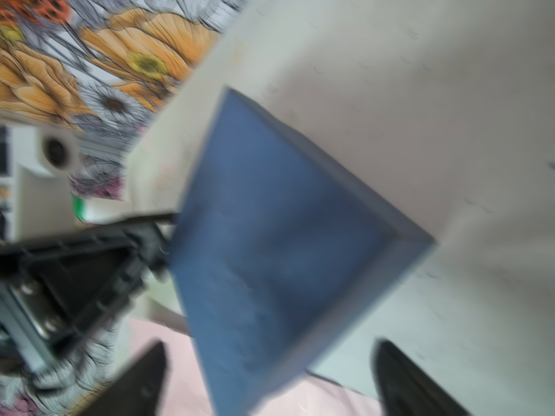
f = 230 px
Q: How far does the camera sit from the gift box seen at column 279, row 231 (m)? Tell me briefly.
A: About 0.104 metres.
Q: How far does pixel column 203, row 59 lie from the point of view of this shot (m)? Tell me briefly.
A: Roughly 0.354 metres from the viewpoint.
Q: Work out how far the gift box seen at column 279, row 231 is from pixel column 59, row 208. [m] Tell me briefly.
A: Straight line: 0.173 metres.
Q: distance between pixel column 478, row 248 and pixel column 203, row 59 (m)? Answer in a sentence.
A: I get 0.388 metres.
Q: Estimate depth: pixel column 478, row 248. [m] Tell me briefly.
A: 0.115 metres.
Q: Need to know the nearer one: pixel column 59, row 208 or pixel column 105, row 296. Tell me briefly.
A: Pixel column 105, row 296, I think.
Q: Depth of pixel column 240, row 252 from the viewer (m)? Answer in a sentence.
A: Its depth is about 0.122 metres.
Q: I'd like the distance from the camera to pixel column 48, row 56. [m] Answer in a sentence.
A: I'd estimate 0.396 metres.
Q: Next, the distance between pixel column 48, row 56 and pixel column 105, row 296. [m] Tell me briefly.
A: Around 0.491 metres, point to point.
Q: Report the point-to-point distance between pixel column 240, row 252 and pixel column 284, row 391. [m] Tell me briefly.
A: Looks like 0.129 metres.
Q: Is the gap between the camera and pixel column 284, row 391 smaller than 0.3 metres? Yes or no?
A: yes
